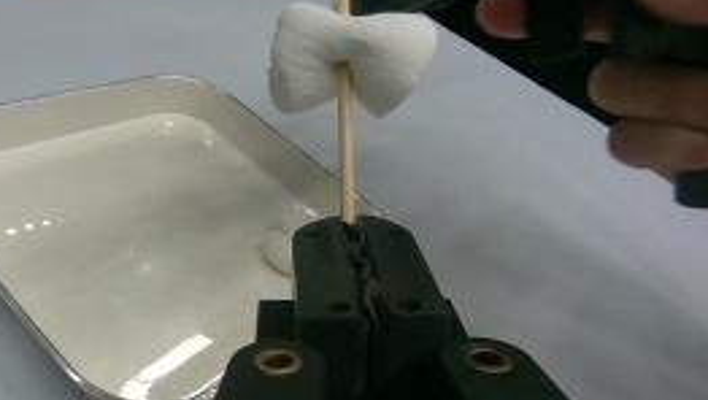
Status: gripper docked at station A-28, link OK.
> Find the real distance, not the image one, between the spot at [244, 298] and the tray at [71, 195].
~8.2 cm
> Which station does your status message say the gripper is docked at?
The gripper is docked at station A-28.
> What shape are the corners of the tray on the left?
The tray's corners are rounded.
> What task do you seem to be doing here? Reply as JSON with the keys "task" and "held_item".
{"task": "skewering a soft white item on a stick", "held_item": "thin wooden stick"}
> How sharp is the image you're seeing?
Somewhat soft and low-resolution.
